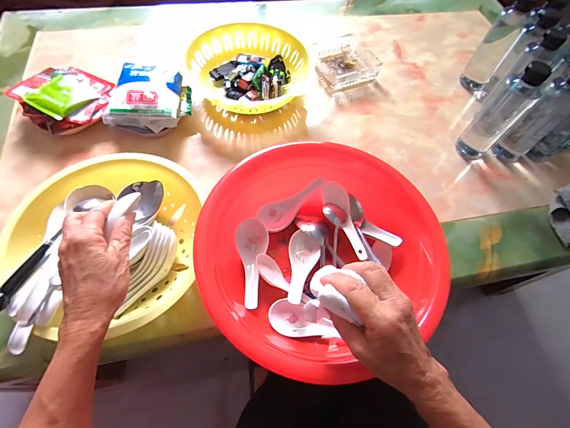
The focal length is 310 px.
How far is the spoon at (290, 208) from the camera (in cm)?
47.9
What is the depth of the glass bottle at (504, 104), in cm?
49.9
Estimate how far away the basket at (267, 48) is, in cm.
60.8
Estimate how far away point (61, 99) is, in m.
0.518
